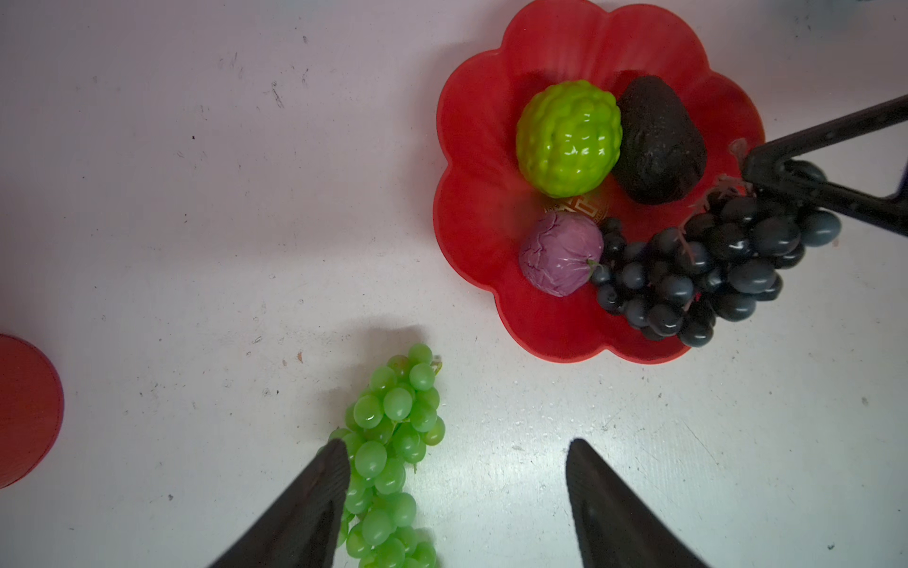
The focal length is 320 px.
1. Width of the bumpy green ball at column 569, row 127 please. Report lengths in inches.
2.8
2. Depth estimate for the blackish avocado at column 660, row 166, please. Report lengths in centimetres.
23.2
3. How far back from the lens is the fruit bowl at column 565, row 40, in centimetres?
24.7
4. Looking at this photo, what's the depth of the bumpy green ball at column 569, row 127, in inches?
8.5
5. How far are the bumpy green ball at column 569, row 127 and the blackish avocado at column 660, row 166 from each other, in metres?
0.077
